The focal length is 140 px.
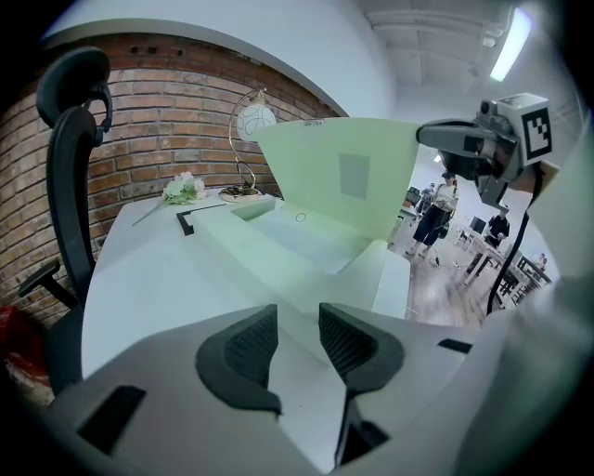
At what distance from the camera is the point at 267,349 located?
0.09 metres

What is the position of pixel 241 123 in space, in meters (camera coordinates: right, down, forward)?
(-0.171, -0.347, 0.339)

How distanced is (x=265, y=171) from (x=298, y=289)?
2.739 feet

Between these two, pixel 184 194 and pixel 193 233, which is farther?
pixel 184 194

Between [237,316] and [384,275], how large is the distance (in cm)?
26.8

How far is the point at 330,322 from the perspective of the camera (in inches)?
3.27

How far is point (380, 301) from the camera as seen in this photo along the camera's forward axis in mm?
187

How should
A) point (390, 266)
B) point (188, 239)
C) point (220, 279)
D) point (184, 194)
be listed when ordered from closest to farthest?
point (220, 279), point (188, 239), point (390, 266), point (184, 194)

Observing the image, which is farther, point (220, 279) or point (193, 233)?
point (193, 233)

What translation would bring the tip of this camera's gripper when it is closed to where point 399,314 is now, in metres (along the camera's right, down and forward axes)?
(0.145, 0.064, 0.058)

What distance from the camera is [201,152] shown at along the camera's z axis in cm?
49.3

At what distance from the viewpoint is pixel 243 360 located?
0.06 metres

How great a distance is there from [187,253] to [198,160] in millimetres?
532

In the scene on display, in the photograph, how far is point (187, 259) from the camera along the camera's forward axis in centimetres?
19.6

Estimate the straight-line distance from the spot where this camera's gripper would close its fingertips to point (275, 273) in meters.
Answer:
0.05

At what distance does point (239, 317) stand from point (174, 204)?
49.9 centimetres

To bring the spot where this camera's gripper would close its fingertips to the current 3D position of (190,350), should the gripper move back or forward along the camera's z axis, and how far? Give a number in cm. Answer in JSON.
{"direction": "back", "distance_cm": 6.9}

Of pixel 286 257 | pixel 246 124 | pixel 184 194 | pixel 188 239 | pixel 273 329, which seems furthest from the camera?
pixel 184 194

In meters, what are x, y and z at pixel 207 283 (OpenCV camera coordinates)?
(-0.127, 0.064, 0.171)

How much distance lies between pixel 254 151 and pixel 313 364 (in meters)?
0.87

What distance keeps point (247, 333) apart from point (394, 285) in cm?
26.2

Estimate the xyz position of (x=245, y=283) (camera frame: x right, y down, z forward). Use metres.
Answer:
(-0.063, 0.055, 0.157)

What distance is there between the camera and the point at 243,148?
63.1 centimetres

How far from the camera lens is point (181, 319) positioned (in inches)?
4.68

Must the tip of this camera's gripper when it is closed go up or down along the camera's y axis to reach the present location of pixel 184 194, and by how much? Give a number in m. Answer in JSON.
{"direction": "up", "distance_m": 0.198}

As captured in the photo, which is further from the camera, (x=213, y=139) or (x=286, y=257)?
(x=213, y=139)

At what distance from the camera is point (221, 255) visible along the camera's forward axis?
0.18 m
